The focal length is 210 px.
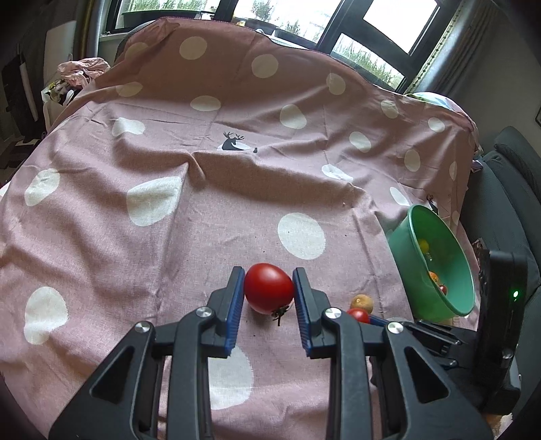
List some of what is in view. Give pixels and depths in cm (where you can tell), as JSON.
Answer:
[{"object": "green bowl", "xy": [453, 288]}, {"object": "red tomato", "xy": [268, 288], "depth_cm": 10.6}, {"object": "dark seat", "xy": [507, 176]}, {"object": "pink spotted cloth", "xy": [203, 203], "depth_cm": 23.9}]

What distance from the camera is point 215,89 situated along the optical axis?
40.5cm

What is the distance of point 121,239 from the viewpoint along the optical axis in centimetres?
16.3

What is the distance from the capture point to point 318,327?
7.1cm

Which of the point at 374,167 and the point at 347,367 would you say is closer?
the point at 347,367

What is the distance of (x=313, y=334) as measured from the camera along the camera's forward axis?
69 millimetres

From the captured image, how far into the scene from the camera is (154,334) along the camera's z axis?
62 millimetres

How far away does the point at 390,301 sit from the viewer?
0.22m

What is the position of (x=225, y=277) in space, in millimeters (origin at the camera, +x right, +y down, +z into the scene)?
(-45, 54, 196)

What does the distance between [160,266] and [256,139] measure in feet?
0.96

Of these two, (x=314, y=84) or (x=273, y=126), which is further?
(x=314, y=84)

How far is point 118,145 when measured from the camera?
0.23m

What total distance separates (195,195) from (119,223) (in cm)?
9.8

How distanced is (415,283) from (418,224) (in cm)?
15.8

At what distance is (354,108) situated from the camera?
0.49 m

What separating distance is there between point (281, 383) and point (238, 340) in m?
0.06

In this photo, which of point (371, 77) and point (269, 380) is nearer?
point (269, 380)

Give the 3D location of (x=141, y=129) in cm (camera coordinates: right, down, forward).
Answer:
(-22.0, -15.5, 27.5)
